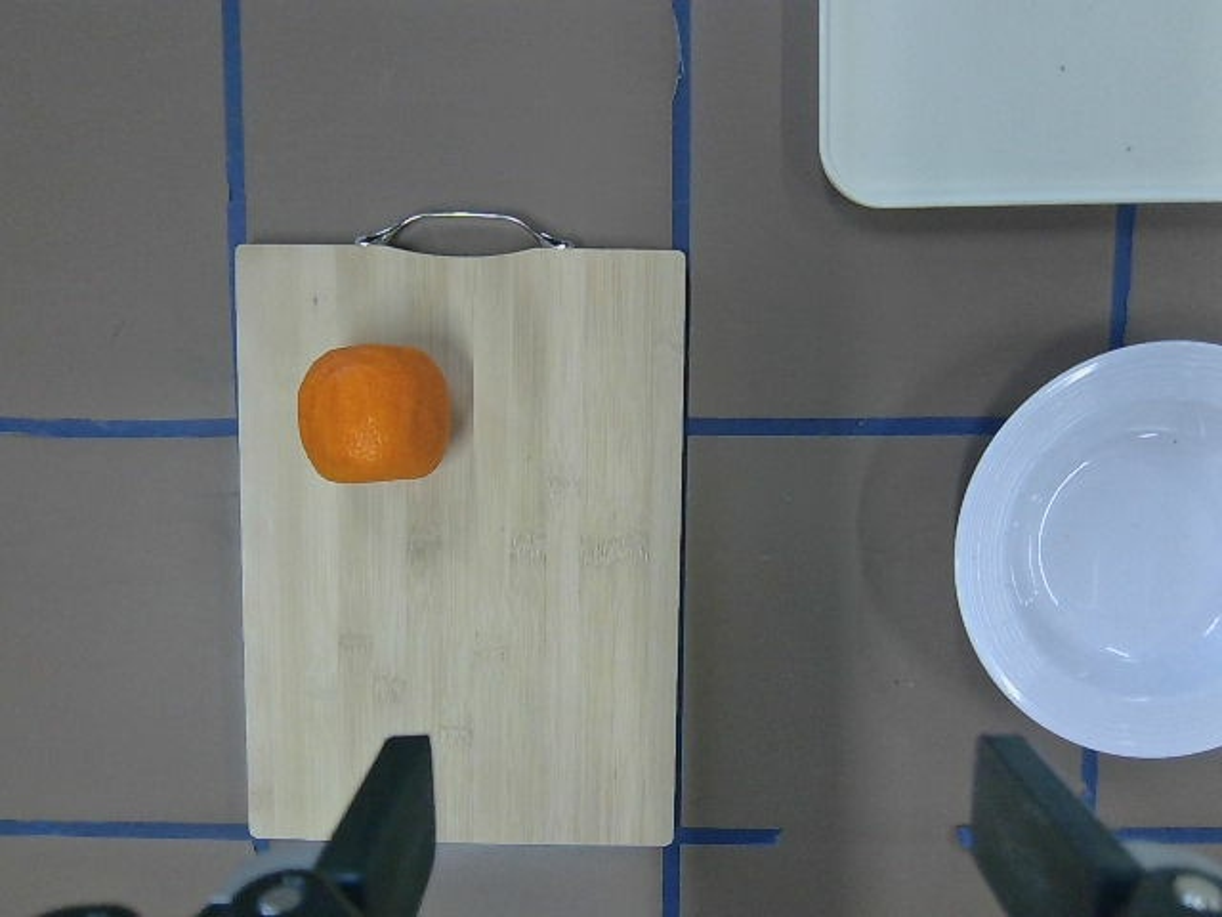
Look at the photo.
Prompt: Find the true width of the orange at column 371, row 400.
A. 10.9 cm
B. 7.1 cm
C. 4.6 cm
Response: B

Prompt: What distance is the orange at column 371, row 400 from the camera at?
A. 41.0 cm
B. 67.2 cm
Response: A

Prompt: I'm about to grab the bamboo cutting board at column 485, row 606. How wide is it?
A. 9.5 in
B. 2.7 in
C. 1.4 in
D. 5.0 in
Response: A

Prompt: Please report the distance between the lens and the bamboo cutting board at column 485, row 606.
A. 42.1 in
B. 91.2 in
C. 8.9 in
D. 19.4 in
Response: D

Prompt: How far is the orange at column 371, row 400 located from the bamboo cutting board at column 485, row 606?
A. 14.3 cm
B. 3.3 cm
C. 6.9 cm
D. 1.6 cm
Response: A

